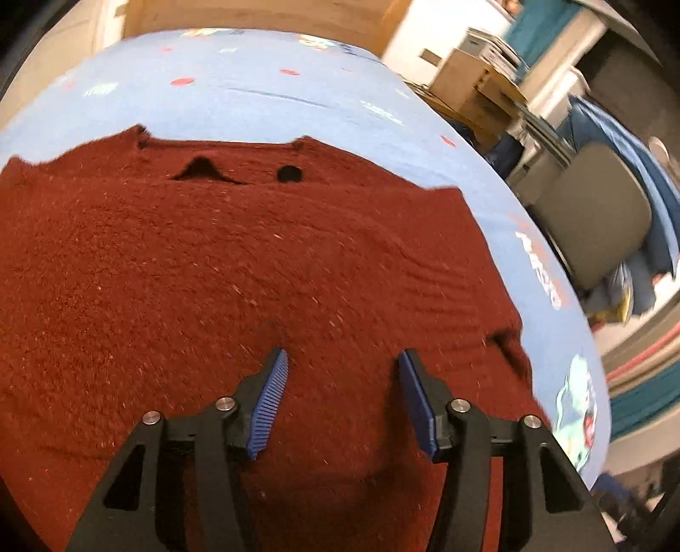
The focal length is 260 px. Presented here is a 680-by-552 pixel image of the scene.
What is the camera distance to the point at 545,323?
35.7 centimetres

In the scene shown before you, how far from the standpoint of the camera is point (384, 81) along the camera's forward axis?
2.789 ft

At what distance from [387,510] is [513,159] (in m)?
1.86

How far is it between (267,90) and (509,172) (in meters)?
1.62

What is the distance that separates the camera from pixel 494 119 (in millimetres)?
1280

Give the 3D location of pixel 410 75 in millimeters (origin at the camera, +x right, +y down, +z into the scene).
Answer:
(491, -1481, 1362)

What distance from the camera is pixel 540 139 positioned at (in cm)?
93.0

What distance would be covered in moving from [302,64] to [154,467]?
98.9cm

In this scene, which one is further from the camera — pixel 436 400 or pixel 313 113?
pixel 313 113

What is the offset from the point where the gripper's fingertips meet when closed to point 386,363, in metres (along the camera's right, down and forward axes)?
(0.023, 0.003, -0.005)

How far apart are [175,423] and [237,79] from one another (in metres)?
0.65

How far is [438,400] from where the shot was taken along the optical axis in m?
0.08

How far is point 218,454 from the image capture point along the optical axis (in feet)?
0.18

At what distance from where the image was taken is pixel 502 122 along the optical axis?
1.29m

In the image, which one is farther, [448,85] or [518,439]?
[448,85]

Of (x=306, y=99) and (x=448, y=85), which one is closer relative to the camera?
(x=306, y=99)

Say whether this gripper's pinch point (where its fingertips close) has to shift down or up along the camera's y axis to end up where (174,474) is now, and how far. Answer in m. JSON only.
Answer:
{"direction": "down", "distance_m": 0.021}

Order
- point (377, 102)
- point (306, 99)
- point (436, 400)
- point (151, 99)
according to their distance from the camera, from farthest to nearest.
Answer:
point (377, 102) > point (306, 99) > point (151, 99) > point (436, 400)

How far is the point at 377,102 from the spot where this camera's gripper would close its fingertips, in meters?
0.74

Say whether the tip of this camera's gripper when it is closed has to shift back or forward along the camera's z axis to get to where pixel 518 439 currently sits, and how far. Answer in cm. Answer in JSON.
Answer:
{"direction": "back", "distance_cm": 7.3}

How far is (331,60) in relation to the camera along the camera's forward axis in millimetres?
812

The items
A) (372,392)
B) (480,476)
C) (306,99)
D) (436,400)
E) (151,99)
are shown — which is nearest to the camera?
(480,476)

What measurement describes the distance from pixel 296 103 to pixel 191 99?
20.7cm

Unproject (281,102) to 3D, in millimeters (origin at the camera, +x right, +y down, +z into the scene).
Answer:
(-113, -353, 409)

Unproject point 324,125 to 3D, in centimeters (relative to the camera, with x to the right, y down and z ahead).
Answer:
(-2.7, -28.7, 40.8)

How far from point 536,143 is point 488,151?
39.0 centimetres

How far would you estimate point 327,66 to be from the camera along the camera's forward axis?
0.71 m
